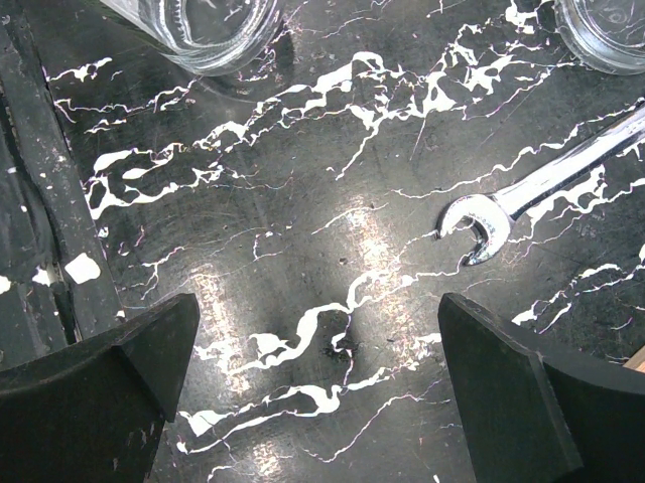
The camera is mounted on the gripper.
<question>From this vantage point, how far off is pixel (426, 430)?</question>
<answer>27.2 cm</answer>
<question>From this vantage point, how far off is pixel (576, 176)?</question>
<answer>28.9 cm</answer>
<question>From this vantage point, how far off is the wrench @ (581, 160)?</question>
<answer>29.0 cm</answer>
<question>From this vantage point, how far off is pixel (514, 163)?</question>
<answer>29.0 cm</answer>
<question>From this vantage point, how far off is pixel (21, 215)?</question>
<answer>28.4 cm</answer>
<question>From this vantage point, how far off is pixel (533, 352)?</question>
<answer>8.9 cm</answer>
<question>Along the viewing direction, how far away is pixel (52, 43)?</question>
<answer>29.3 cm</answer>
